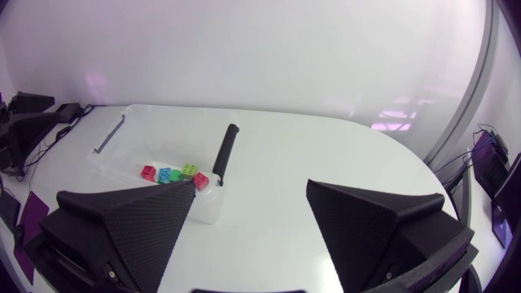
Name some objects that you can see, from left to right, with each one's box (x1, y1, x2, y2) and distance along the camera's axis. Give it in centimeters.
clear plastic bin: [88, 105, 239, 224]; 41.3 cm
red toy block: [141, 165, 156, 181]; 42.1 cm
blue toy block: [158, 168, 171, 184]; 42.1 cm
green toy block: [169, 169, 183, 181]; 41.1 cm
green toy block: [181, 164, 198, 179]; 43.4 cm
red toy block: [193, 173, 209, 191]; 41.2 cm

